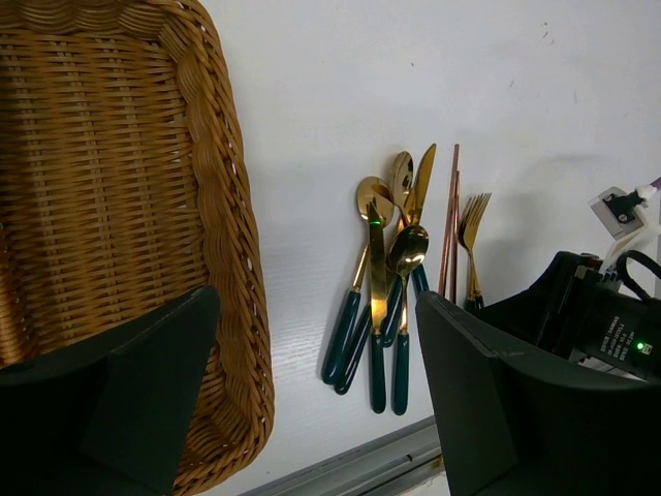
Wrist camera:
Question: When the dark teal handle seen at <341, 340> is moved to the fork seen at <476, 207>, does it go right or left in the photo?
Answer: right

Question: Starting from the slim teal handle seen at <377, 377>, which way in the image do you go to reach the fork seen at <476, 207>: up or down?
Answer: up

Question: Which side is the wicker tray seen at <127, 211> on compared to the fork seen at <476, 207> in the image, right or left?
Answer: left

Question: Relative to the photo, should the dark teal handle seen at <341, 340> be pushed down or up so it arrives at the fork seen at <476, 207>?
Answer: up

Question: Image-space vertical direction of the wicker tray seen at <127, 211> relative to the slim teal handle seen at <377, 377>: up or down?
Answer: up

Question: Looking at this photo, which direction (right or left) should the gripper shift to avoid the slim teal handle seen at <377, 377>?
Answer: left

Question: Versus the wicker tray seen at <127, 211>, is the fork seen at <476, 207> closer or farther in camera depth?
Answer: farther

